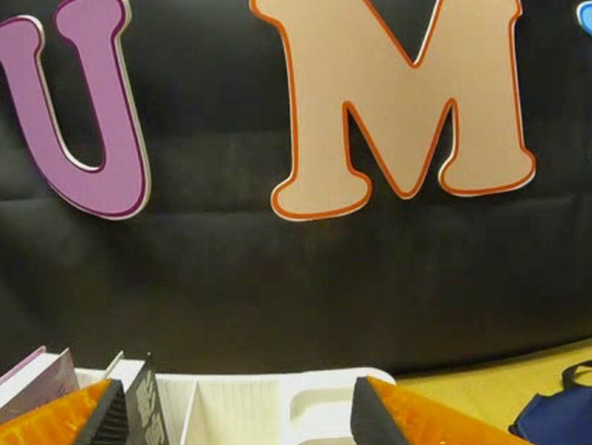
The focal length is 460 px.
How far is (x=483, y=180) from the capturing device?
531 mm

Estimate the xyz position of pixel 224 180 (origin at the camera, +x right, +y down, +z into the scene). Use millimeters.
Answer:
(-86, -56, 533)

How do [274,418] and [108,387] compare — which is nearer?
[108,387]

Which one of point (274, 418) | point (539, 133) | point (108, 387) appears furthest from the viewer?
point (539, 133)

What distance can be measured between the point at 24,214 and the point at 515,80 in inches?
27.56

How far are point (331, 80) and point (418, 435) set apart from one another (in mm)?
445

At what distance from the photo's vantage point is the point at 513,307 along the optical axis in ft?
1.953

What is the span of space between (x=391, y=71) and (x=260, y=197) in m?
0.231

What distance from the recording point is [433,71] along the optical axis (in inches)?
19.34

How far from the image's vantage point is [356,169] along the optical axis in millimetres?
519

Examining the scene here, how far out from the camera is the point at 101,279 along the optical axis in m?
0.588

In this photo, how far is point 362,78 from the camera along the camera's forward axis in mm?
483

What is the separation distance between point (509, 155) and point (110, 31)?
0.497 metres

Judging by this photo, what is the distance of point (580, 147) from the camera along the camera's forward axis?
53.4cm

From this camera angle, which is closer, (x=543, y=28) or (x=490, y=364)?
(x=543, y=28)

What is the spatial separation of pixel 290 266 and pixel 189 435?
28.6 cm

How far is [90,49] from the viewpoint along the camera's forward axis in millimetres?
411

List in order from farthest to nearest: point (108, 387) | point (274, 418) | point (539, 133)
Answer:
1. point (539, 133)
2. point (274, 418)
3. point (108, 387)

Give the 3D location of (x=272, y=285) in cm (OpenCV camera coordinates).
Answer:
(-3.0, 9.4, 58.7)

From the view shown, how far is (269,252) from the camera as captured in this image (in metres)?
0.568

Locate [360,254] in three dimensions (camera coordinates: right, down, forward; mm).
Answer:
(83, 46, 569)

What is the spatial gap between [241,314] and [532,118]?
0.492 metres
